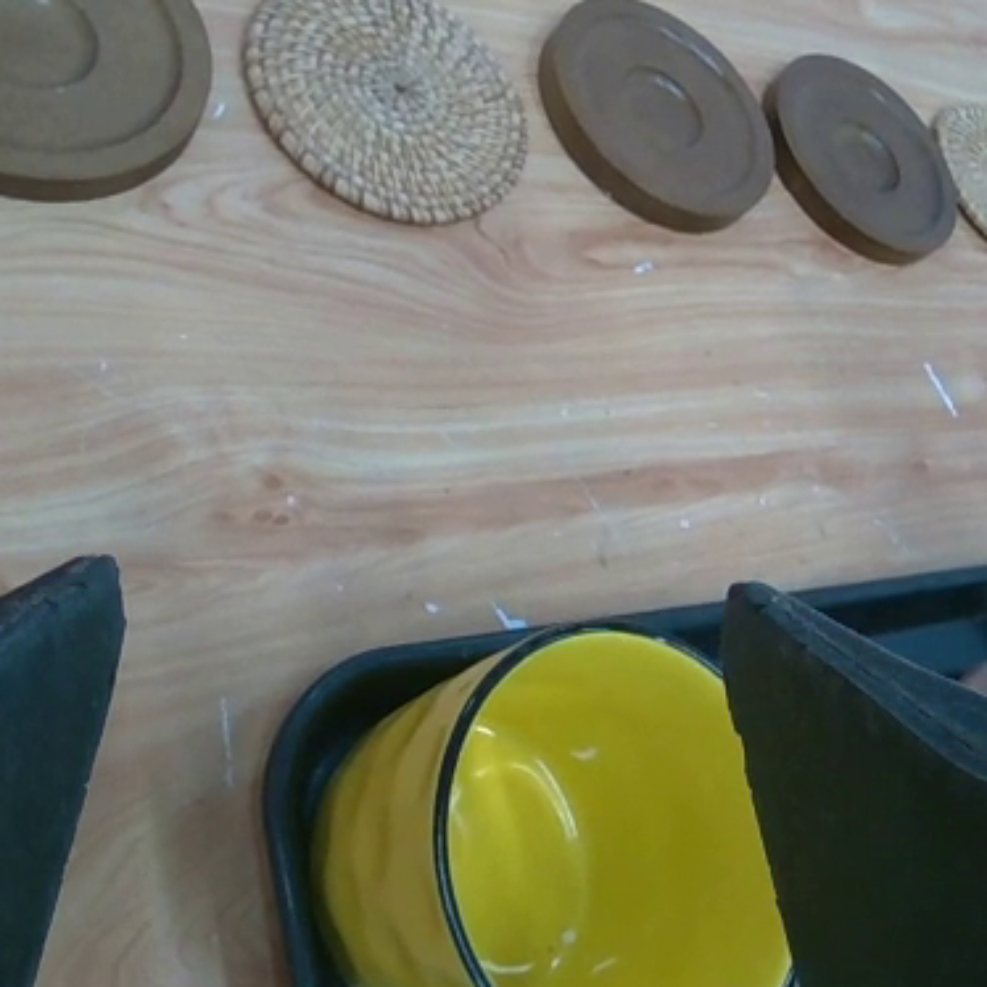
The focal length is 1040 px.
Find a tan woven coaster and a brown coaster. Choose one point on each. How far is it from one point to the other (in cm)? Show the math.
Tan woven coaster: at (381, 93), depth ~ 35.9 cm
Brown coaster: at (3, 32), depth ~ 30.2 cm
Difference in the image plane ~ 10.9 cm
Depth difference = 35.9 - 30.2 = 5.7 cm
Distance = sqrt(difference in the image plane**2 + depth difference**2) = sqrt(10.9**2 + 5.7**2) = 12.3 cm
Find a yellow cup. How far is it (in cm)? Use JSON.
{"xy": [544, 877], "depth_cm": 27.1}
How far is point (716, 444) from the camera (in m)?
0.373
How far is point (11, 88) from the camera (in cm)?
29.4
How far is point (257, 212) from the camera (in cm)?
32.5
